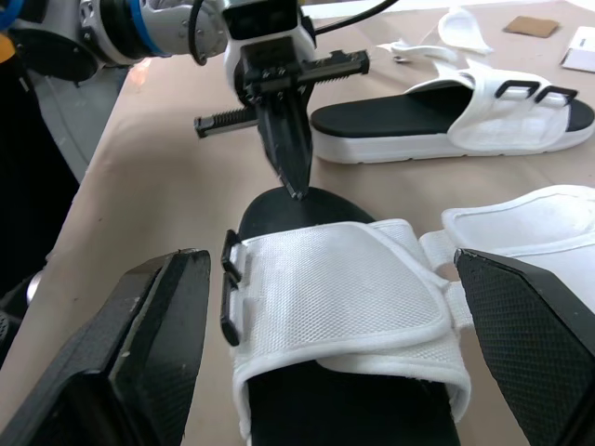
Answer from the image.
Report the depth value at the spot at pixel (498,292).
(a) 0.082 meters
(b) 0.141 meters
a

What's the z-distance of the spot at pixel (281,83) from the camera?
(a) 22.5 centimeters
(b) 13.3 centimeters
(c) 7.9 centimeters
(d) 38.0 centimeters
a

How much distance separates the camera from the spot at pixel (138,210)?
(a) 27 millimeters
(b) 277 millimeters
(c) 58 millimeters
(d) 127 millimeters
b

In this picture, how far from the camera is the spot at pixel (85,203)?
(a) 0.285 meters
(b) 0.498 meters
a

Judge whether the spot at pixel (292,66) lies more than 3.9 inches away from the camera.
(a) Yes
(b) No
a

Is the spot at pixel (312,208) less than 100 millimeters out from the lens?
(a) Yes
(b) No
b

